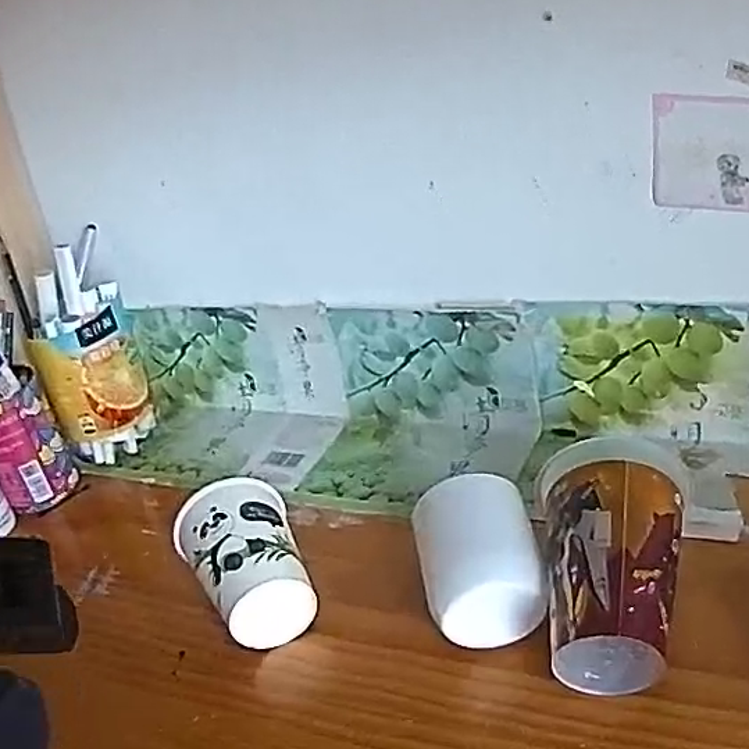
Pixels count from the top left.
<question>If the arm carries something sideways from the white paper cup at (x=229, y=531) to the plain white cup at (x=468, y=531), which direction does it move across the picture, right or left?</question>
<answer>right</answer>
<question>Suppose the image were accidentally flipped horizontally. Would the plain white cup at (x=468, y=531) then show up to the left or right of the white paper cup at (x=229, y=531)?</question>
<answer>left</answer>
